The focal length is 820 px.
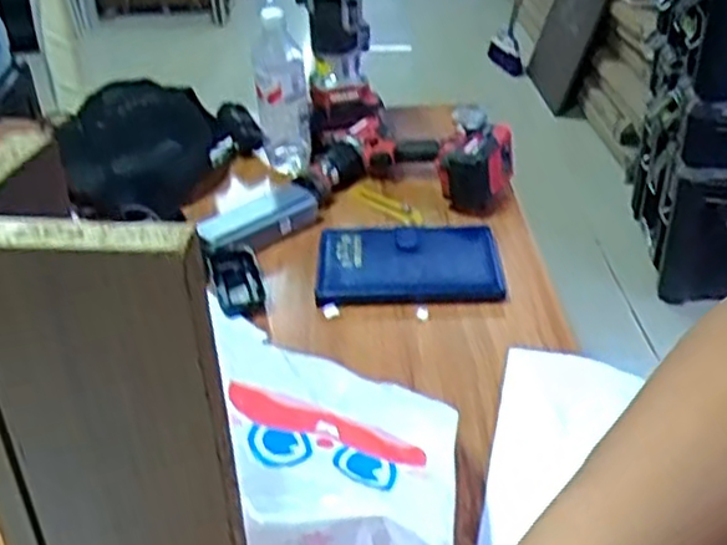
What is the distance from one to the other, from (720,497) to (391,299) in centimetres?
61.4

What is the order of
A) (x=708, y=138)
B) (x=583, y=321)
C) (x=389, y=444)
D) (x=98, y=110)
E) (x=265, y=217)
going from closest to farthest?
1. (x=389, y=444)
2. (x=265, y=217)
3. (x=98, y=110)
4. (x=708, y=138)
5. (x=583, y=321)

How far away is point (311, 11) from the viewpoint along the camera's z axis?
1.149 metres

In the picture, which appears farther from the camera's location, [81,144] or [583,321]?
[583,321]

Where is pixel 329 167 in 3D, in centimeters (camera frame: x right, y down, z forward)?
(-4.6, -14.3, 112.3)

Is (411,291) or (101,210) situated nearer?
(411,291)

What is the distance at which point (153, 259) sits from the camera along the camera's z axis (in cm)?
28.8

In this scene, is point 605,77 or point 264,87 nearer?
point 264,87

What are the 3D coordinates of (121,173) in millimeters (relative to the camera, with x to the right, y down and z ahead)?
(-309, -127, 1070)

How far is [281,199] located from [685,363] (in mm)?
731

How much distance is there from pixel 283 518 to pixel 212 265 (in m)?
0.465

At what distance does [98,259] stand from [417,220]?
0.790m

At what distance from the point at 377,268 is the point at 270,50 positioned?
369mm

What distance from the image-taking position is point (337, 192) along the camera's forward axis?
1.105 metres

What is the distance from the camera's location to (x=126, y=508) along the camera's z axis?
399 millimetres

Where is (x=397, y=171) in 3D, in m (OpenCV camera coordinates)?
(0.047, -0.140, 1.137)

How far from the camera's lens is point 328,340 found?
86.3 cm

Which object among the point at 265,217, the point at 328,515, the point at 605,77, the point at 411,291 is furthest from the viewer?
the point at 605,77

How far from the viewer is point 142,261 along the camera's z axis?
28.9 cm

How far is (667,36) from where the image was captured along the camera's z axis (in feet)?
6.740

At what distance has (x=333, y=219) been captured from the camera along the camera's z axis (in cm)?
106.1

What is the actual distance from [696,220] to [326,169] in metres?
1.141

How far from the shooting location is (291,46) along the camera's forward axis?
1153 mm
